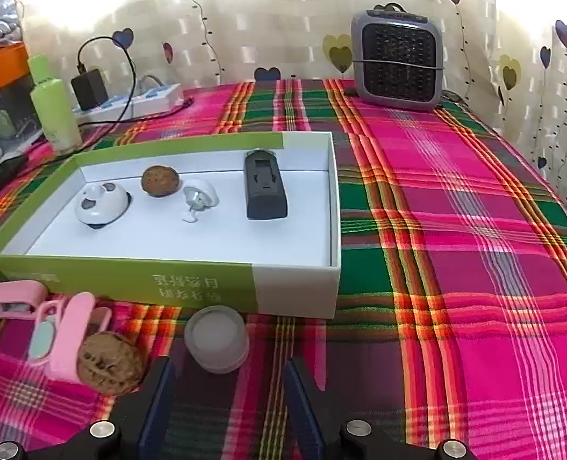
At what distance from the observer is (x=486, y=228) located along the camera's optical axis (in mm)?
208

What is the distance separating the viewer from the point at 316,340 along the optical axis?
0.485ft

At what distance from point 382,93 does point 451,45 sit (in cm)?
29.7

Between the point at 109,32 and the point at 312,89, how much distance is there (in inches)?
16.05

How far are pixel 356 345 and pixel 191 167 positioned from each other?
20.0 cm

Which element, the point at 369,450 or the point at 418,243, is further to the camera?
the point at 418,243

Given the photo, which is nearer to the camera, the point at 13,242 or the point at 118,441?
the point at 118,441

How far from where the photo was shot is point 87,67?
536 mm

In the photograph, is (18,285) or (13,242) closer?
(18,285)

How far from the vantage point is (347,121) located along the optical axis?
1.180ft

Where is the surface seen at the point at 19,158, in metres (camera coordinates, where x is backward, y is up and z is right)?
(-0.365, 0.125, -0.377)

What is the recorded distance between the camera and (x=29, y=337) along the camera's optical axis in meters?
0.15

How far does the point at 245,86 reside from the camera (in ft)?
1.69

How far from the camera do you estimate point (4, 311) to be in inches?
6.11

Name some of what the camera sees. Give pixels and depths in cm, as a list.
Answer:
- frosted round plastic jar (217, 339): 13.2 cm
- green cardboard tray (208, 288): 15.0 cm

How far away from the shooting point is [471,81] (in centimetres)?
51.9

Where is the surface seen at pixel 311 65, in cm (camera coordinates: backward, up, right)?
(-55.0, 30.0, 6.2)

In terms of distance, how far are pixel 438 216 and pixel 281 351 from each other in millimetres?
150
